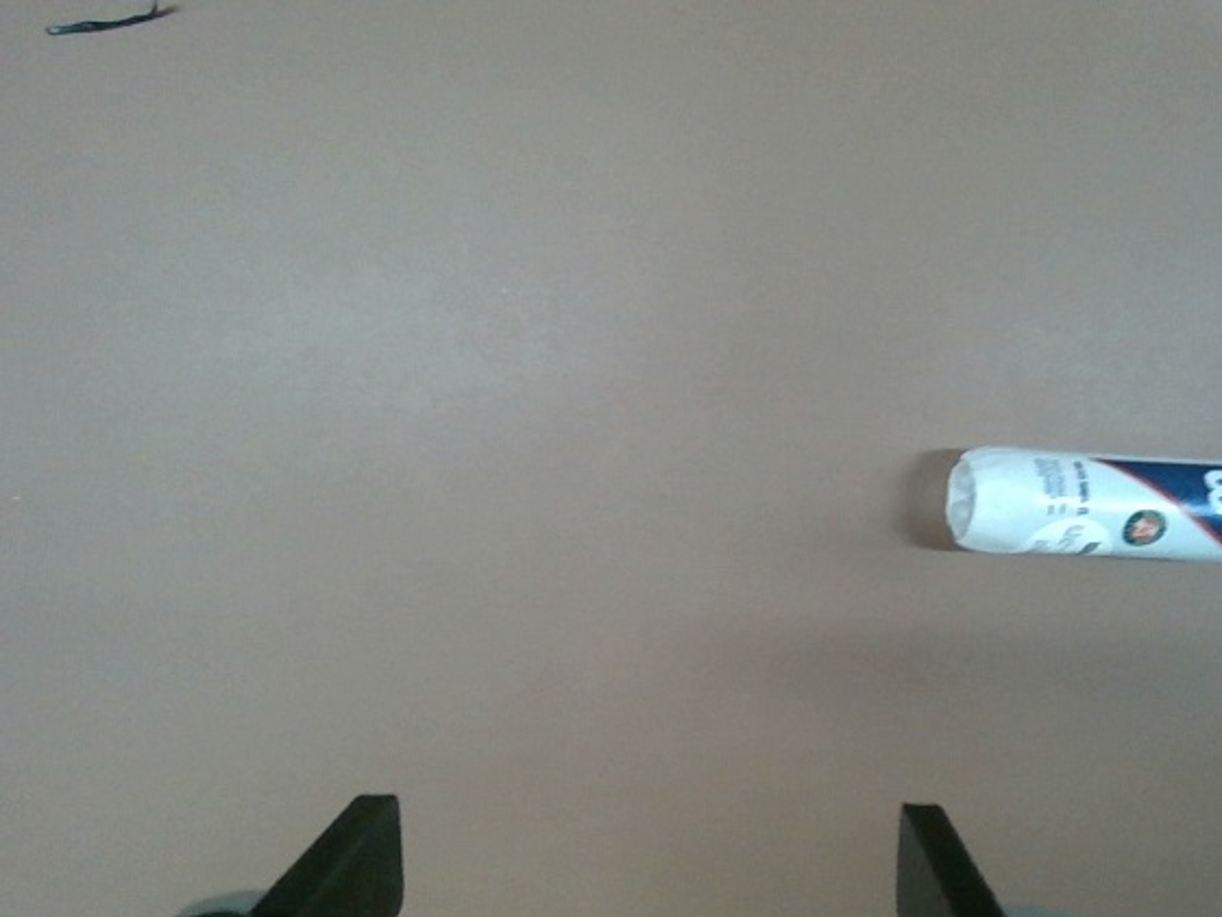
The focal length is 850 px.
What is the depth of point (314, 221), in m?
0.594
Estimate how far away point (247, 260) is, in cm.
59.6
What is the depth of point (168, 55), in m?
0.576
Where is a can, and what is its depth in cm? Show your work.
Location: (1048, 502)
Edge pixels: (1114, 555), (1118, 455)
Size in pixels = √((1118 − 1114)² + (555 − 455)²) = 100 px
Physical size ≈ 7.0 cm
Depth = focal length × physical size ÷ size in pixels = 850 × 7.0 ÷ 100 = 59.5 cm
